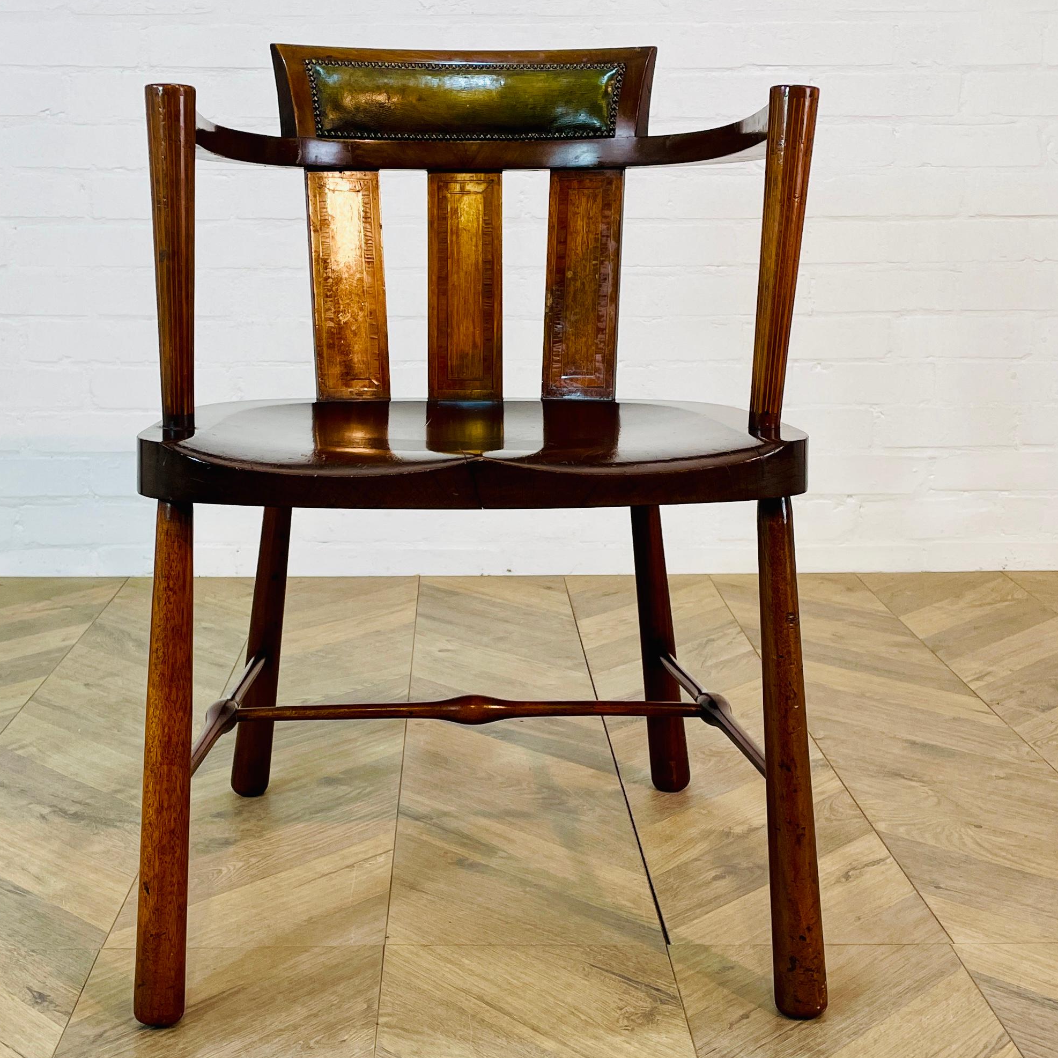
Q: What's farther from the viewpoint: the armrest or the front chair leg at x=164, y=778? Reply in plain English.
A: I think the armrest.
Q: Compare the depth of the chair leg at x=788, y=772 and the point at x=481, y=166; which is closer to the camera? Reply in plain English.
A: The chair leg at x=788, y=772, by the look of it.
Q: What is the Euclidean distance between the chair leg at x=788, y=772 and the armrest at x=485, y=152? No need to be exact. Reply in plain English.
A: About 64 centimeters.
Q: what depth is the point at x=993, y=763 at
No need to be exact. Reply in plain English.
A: It's 201 centimeters away.
